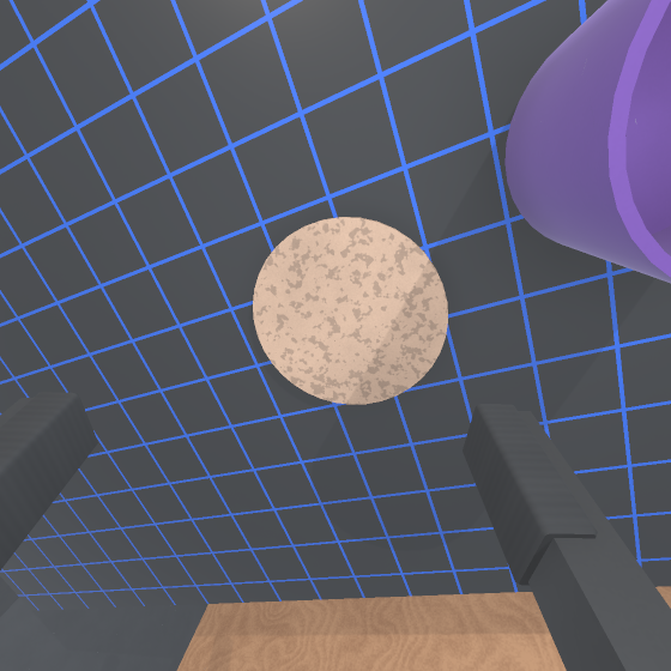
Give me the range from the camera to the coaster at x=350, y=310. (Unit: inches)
6.8 inches
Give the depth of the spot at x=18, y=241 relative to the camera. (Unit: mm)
197 millimeters
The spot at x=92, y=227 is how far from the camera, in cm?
18.5 centimeters
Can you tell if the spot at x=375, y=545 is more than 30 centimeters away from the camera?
No
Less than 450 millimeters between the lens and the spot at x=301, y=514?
Yes
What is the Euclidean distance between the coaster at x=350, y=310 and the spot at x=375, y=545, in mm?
166 millimeters
